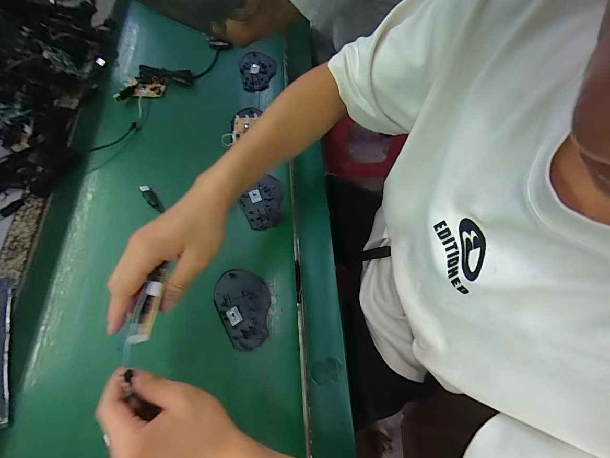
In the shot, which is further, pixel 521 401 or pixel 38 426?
pixel 38 426

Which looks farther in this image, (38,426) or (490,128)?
(38,426)

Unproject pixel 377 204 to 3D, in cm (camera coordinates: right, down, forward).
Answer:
(18.1, -6.0, 72.6)

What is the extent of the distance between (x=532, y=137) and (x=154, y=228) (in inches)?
12.50

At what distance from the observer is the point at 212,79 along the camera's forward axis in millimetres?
654

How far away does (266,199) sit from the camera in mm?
482

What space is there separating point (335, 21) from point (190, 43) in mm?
363

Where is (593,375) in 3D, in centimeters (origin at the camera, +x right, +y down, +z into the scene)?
(17.9, 9.1, 18.2)

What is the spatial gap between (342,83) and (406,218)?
0.201 m

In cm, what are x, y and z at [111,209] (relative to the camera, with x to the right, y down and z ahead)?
(-32.7, -3.3, 49.4)

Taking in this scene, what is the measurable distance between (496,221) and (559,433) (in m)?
0.156

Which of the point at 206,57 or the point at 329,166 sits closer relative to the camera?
the point at 206,57

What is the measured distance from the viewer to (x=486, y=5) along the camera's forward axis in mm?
218

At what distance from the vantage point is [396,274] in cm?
49.8

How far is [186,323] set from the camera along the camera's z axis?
0.390 m

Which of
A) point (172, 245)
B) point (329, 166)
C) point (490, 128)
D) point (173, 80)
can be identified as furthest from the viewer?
point (329, 166)

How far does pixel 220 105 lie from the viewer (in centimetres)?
69.6

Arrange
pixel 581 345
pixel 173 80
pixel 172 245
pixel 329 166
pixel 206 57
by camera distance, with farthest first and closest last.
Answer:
pixel 329 166
pixel 206 57
pixel 173 80
pixel 172 245
pixel 581 345

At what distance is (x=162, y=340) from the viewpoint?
0.379m

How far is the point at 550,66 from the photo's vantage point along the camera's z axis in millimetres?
194

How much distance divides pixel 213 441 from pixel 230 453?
1.8cm

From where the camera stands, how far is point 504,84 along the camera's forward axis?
0.219 m

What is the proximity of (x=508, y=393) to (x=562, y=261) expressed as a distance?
0.465 feet
